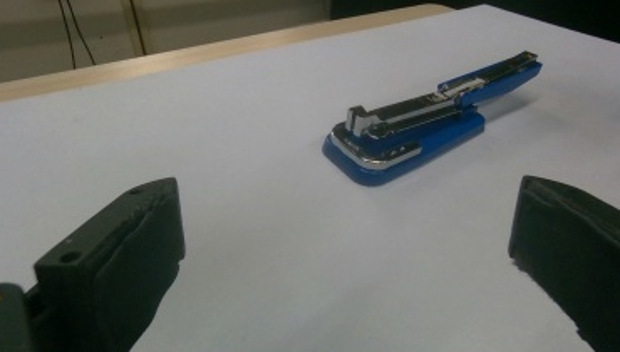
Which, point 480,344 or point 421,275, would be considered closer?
point 480,344

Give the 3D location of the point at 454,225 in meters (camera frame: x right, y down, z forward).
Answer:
(0.086, 0.029, 0.217)

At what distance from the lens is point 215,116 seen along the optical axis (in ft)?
0.97

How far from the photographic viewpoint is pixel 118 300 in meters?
0.07

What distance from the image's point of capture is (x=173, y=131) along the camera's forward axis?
0.28 metres

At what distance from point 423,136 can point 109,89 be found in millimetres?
273

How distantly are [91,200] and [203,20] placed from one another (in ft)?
4.66

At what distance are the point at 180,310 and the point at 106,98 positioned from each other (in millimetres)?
225

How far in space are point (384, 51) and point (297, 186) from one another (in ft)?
0.83

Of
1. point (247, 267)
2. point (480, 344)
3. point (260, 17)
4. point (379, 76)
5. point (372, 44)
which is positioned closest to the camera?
point (480, 344)

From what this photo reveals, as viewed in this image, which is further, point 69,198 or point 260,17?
point 260,17

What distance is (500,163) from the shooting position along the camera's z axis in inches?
10.41

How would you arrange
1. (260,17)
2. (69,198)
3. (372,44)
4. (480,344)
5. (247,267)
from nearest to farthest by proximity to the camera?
(480,344)
(247,267)
(69,198)
(372,44)
(260,17)

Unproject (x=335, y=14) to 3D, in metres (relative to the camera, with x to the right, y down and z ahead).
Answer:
(0.109, -0.683, 1.521)

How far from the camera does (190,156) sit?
257 mm

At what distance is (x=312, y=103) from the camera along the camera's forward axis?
321 mm

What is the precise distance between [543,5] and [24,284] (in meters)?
1.00

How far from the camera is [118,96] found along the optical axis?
1.031 feet

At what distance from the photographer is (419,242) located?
0.679ft

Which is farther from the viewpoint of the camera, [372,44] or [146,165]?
[372,44]

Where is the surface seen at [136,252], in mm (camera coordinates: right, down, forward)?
(-34, 15, 71)

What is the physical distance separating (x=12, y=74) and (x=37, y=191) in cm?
123.5

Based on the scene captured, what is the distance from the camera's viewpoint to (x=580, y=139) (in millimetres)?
293
